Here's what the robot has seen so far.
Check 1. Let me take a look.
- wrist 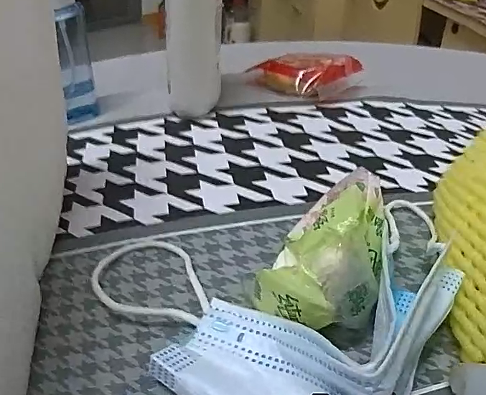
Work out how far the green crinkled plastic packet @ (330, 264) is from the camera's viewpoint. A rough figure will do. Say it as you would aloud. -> fourteen centimetres
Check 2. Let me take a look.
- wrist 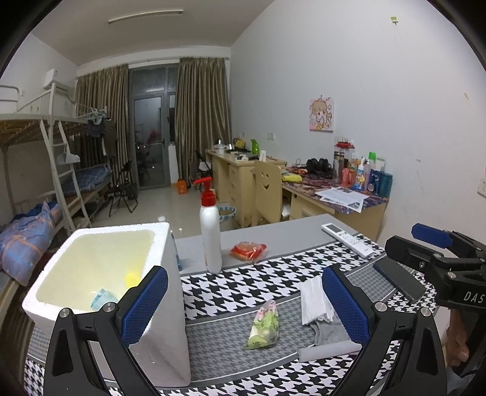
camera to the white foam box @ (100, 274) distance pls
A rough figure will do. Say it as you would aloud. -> twenty-two centimetres
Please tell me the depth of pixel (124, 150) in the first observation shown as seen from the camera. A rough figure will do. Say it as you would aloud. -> twenty-eight centimetres
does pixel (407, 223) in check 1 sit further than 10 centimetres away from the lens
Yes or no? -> yes
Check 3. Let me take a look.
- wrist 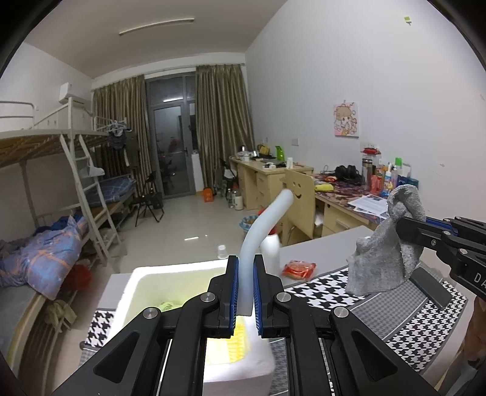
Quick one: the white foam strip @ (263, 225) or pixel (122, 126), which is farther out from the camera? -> pixel (122, 126)
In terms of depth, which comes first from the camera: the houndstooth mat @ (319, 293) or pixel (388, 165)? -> the houndstooth mat @ (319, 293)
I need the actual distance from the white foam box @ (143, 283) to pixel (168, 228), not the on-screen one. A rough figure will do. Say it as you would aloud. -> two hundred thirty-nine centimetres
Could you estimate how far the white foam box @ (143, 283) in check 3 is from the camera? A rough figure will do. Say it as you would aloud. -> twenty-three centimetres
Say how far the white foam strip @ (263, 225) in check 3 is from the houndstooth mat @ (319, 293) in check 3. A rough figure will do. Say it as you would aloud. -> thirty-five centimetres
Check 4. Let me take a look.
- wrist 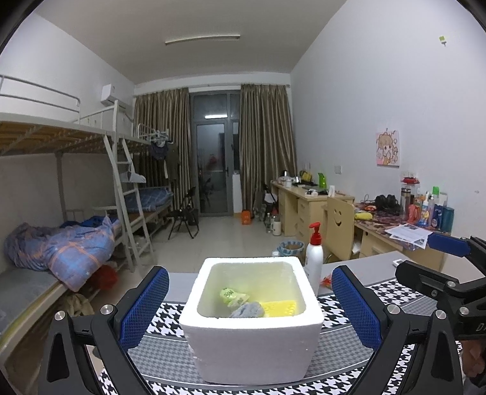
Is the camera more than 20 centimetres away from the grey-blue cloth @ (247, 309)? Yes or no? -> yes
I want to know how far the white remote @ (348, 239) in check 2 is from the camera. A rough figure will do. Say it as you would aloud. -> forty-seven centimetres
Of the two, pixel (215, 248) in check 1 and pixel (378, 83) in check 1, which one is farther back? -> pixel (378, 83) in check 1
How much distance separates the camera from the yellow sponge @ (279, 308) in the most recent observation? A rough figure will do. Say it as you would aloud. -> twenty-eight centimetres
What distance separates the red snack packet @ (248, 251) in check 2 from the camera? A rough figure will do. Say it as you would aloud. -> forty-three centimetres
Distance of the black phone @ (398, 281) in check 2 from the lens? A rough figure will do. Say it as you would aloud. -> thirty centimetres
